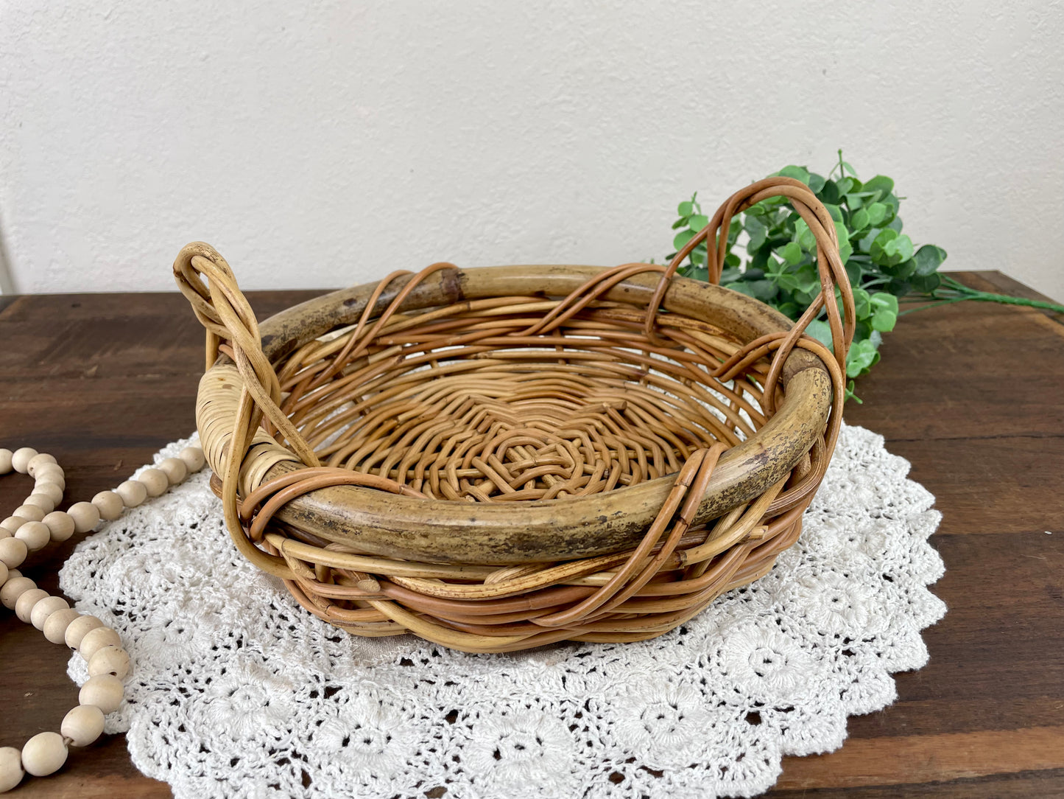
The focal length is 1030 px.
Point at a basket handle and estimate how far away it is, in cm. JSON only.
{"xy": [822, 262], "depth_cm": 49.9}
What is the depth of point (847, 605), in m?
0.483
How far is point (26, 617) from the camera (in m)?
0.486
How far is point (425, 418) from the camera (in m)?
0.627
